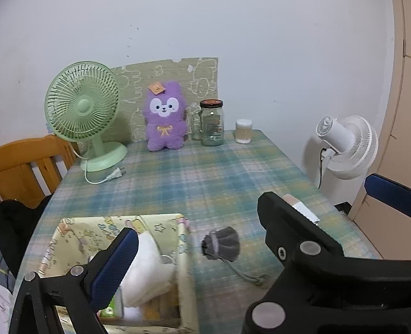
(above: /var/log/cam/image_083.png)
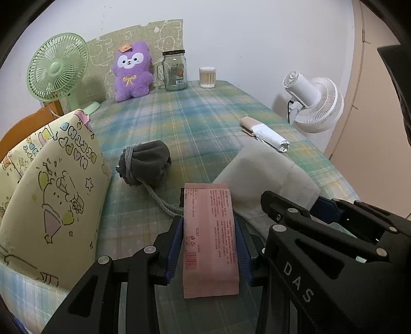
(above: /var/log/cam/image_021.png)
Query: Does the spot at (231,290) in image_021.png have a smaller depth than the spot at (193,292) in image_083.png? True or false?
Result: true
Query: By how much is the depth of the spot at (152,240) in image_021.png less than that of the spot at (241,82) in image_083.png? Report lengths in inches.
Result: 20.5 inches
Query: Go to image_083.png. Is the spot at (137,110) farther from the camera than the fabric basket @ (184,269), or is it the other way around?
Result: the spot at (137,110)
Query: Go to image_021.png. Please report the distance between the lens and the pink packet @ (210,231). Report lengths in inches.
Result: approximately 4.3 inches
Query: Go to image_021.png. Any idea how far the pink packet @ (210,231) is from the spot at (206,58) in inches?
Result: approximately 24.3 inches
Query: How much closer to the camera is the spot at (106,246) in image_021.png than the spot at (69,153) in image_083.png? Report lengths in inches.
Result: 19.3 inches
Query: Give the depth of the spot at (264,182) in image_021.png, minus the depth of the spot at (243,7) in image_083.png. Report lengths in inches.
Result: -14.3 inches
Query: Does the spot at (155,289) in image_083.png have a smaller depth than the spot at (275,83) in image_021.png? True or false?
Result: true
